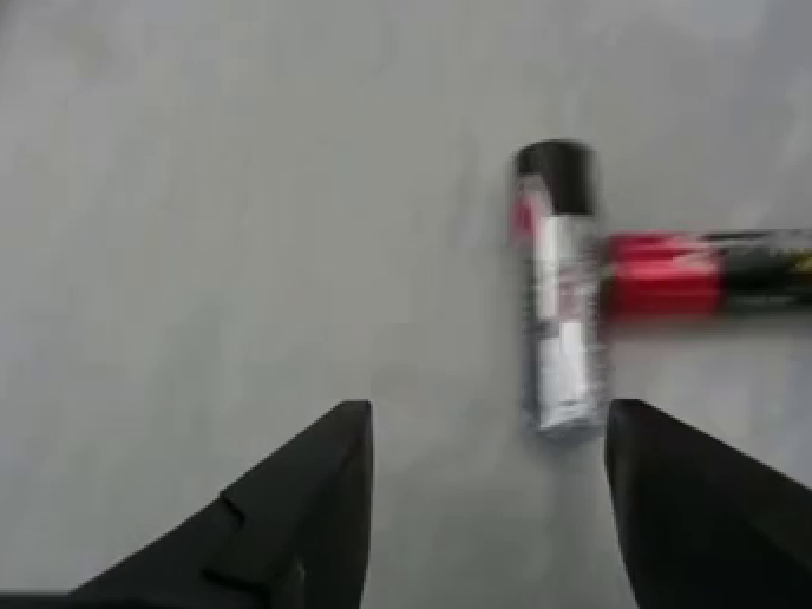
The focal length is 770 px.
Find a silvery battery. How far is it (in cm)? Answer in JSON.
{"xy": [558, 234], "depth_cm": 11.9}
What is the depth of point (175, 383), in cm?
12.7
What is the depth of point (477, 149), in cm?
13.9
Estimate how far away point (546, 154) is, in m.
0.123
